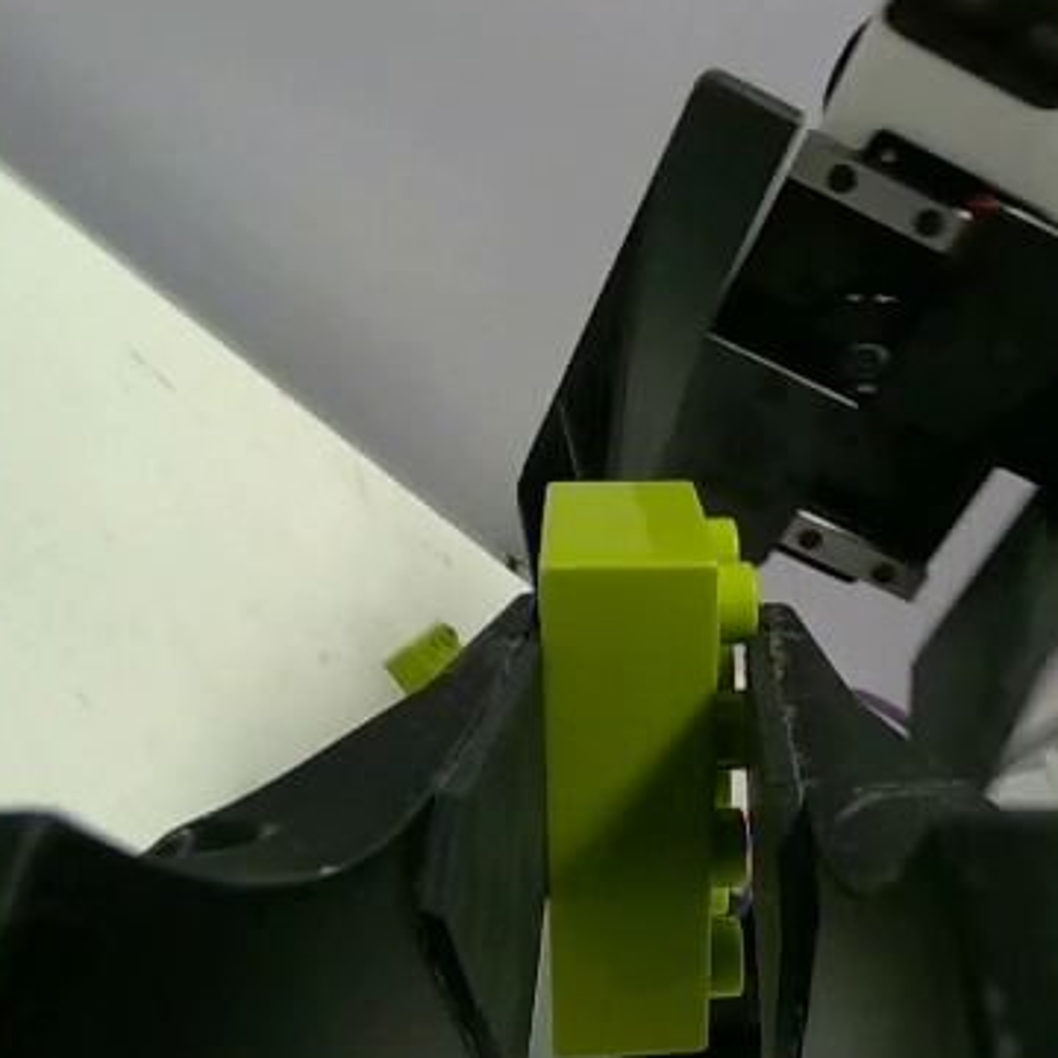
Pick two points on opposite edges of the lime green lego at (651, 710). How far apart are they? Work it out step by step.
True span ≈ 7.0 cm
Endpoints: (644, 483), (662, 1053)
Span in the image = sqrt((662 - 644)^2 + (1053 - 483)^2) = 570 px
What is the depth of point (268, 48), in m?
0.566
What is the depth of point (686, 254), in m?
0.208
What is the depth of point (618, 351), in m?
0.211
